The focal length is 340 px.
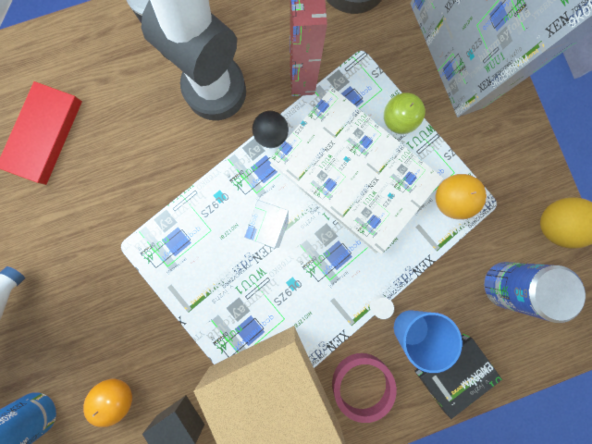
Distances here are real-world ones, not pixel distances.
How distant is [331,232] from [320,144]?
140 mm

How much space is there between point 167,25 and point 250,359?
0.415 m

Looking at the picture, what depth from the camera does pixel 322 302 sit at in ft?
1.754

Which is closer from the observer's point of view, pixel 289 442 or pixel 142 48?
pixel 289 442

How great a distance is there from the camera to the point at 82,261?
0.532 m

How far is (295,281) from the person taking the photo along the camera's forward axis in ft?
1.758

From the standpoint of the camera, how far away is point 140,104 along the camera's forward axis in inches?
21.73

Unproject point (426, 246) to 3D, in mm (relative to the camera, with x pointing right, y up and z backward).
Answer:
(212, -40, -545)

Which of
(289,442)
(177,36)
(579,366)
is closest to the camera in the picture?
(177,36)

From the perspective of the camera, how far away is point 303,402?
43.5cm

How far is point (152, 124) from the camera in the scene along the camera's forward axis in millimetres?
550

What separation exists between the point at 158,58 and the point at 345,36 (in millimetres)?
315

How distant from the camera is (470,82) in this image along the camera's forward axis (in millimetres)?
501

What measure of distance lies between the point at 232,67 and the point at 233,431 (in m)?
0.517

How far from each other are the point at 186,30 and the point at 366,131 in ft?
0.941

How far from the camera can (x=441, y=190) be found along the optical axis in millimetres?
509

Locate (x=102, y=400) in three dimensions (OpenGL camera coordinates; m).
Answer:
(-0.268, -0.247, -0.466)

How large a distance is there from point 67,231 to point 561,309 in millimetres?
718

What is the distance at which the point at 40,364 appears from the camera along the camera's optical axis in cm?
51.9

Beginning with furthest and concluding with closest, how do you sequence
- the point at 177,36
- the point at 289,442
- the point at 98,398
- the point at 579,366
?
the point at 579,366, the point at 98,398, the point at 289,442, the point at 177,36

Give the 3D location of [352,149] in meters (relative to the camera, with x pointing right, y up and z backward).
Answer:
(0.088, 0.112, -0.520)

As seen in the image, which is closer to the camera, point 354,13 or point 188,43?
point 188,43

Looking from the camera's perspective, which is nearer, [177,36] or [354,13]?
[177,36]
